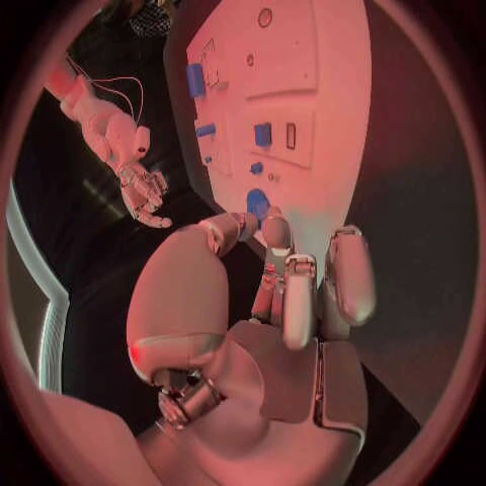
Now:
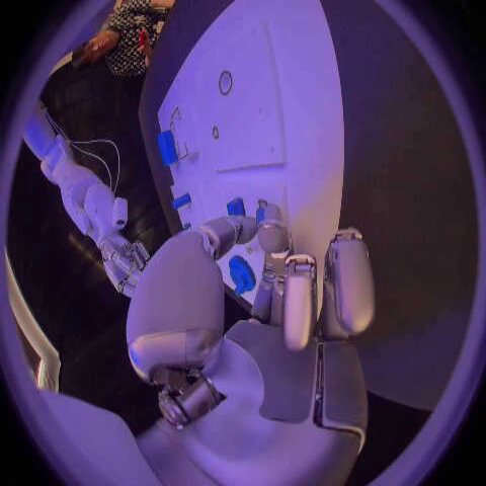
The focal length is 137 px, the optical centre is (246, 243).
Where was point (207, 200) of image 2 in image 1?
[232, 129]
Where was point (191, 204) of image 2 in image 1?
[215, 133]
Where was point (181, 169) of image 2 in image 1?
[208, 100]
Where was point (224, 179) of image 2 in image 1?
[253, 106]
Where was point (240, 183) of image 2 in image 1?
[270, 109]
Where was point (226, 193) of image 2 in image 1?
[254, 120]
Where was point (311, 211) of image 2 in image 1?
[338, 139]
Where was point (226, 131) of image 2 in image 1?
[261, 59]
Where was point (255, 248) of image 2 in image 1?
[277, 177]
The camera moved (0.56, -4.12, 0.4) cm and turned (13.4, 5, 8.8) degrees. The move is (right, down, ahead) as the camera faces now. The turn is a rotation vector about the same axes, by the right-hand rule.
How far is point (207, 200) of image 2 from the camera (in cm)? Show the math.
In image 1: (232, 129)
Lens distortion: too large to triangulate
Depth by eye ~ 23.4 cm
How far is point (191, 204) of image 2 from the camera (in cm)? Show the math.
In image 1: (215, 133)
Lens distortion: too large to triangulate
Depth by eye ~ 28.0 cm
